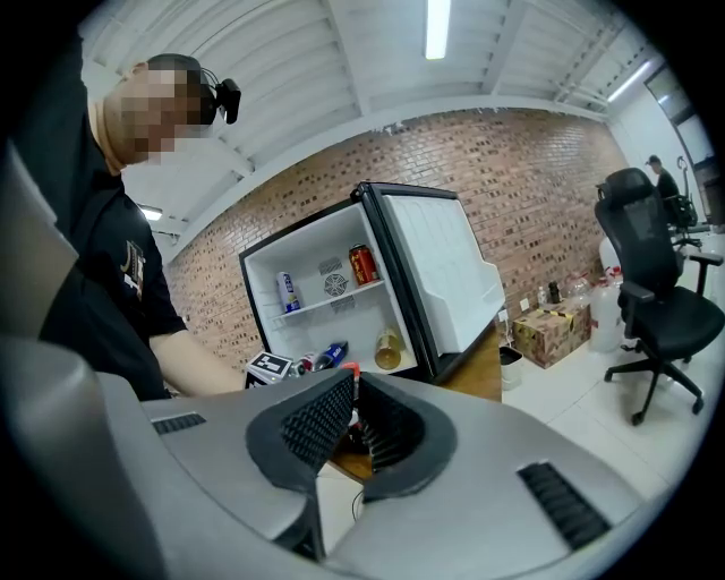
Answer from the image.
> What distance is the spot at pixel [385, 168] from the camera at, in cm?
148.9 cm
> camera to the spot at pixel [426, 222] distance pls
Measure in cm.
44.2 cm
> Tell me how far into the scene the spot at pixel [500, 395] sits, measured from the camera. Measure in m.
0.286 m
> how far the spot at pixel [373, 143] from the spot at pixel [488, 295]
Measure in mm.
1884 mm
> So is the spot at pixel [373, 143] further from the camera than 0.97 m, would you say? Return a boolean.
True
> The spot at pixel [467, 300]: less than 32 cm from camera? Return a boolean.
False
